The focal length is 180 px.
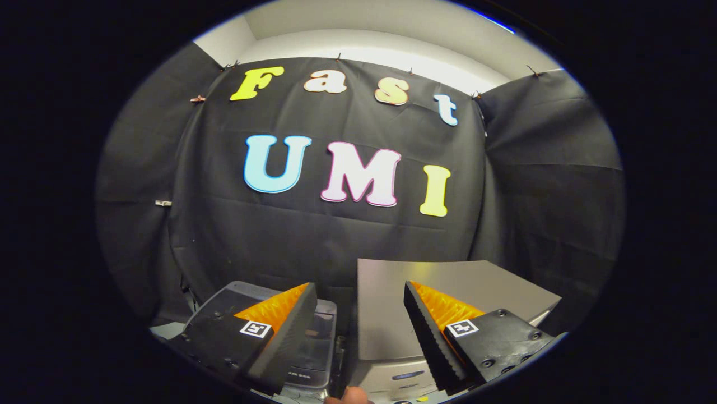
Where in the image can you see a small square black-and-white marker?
(255,328)

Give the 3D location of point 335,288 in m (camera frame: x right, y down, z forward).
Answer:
(-0.045, 0.146, 0.269)

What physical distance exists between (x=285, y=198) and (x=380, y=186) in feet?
0.476

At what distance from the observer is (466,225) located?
1.003 ft

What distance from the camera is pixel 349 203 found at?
0.273 meters

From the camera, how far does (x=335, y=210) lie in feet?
0.884

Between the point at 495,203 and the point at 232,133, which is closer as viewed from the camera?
the point at 232,133

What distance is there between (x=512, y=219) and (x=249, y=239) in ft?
1.460

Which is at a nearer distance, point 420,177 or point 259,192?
point 259,192

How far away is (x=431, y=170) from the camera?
0.975 feet

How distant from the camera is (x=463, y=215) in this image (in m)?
0.305

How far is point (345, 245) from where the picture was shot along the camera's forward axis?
0.896 ft

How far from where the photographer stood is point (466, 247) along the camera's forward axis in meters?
0.307

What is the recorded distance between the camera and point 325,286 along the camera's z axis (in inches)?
10.49

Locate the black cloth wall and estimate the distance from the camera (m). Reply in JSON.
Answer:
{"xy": [336, 241], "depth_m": 0.270}

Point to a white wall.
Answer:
(392, 45)

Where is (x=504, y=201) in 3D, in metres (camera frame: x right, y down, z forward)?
(0.263, -0.016, 0.266)

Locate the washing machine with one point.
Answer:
[448, 286]

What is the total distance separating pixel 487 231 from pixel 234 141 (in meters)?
0.487

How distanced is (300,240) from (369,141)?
0.685ft
